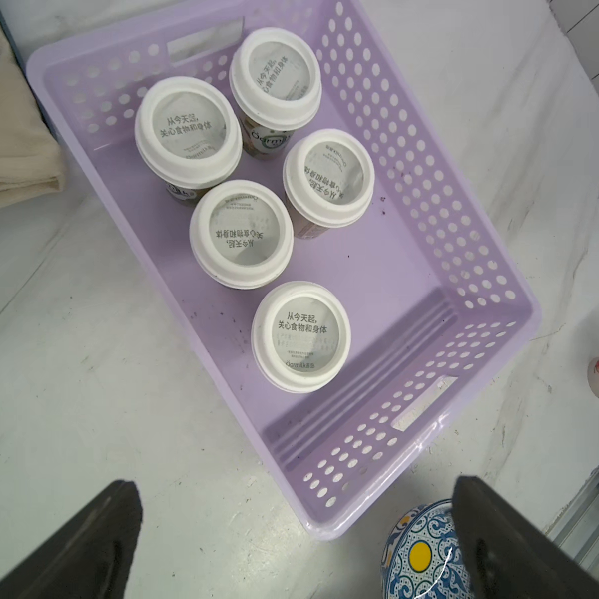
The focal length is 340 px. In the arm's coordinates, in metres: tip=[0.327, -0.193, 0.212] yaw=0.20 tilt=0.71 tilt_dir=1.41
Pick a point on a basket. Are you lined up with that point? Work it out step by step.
Basket: pixel (421, 273)
Spot straight below the gripper: (216, 410)
Offset right in the picture ≈ 0.208 m
Offset up in the picture ≈ 0.122 m
Picture right, in the arm's axes = (cos(yaw), sin(yaw)) = (cos(0.20), sin(0.20)) = (0.980, 0.199)
Picture up, in the arm's axes = (-sin(yaw), cos(yaw)) = (-0.199, 0.980)
Move = offset right * picture right + offset up * picture up = 0.208 * (0.980, 0.199) + 0.122 * (-0.199, 0.980) = (0.180, 0.161) m
New position = tip + move = (0.327, -0.193) + (0.180, 0.161) = (0.507, -0.032) m
Distance to move = sqrt(0.180^2 + 0.161^2) = 0.241 m
Lined up (within 0.02 m)? 0.241 >= 0.02, so no
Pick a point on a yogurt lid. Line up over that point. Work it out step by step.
Yogurt lid: pixel (241, 225)
Spot straight below the gripper: (216, 410)
Offset right in the picture ≈ 0.006 m
Offset up in the picture ≈ 0.120 m
Picture right, in the arm's axes = (cos(yaw), sin(yaw)) = (cos(0.20), sin(0.20)) = (0.980, 0.199)
Picture up, in the arm's axes = (-sin(yaw), cos(yaw)) = (-0.199, 0.980)
Move = offset right * picture right + offset up * picture up = 0.006 * (0.980, 0.199) + 0.120 * (-0.199, 0.980) = (-0.018, 0.119) m
New position = tip + move = (0.327, -0.193) + (-0.018, 0.119) = (0.309, -0.074) m
Distance to move = sqrt((-0.018)^2 + 0.119^2) = 0.120 m
Lined up before moving (within 0.02 m)? 0.120 >= 0.02, so no
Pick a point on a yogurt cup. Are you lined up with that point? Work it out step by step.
Yogurt cup: pixel (187, 128)
Spot straight below the gripper: (216, 410)
Offset right in the picture ≈ -0.032 m
Offset up in the picture ≈ 0.180 m
Picture right, in the arm's axes = (cos(yaw), sin(yaw)) = (cos(0.20), sin(0.20)) = (0.980, 0.199)
Picture up, in the arm's axes = (-sin(yaw), cos(yaw)) = (-0.199, 0.980)
Move = offset right * picture right + offset up * picture up = -0.032 * (0.980, 0.199) + 0.180 * (-0.199, 0.980) = (-0.067, 0.170) m
New position = tip + move = (0.327, -0.193) + (-0.067, 0.170) = (0.260, -0.023) m
Distance to move = sqrt((-0.067)^2 + 0.170^2) = 0.183 m
Lined up (within 0.02 m)? 0.183 >= 0.02, so no
